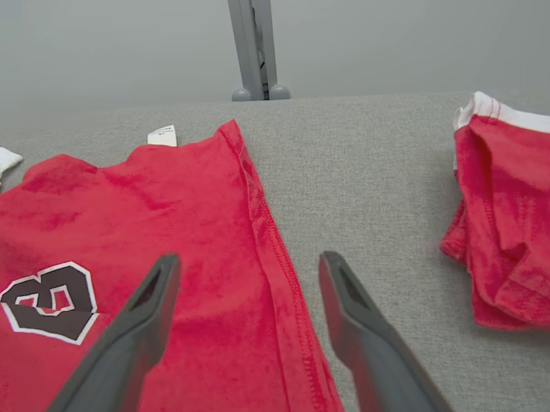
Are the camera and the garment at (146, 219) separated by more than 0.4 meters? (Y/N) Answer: N.
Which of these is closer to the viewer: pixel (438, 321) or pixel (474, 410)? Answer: pixel (474, 410)
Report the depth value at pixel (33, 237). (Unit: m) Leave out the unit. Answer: 0.224
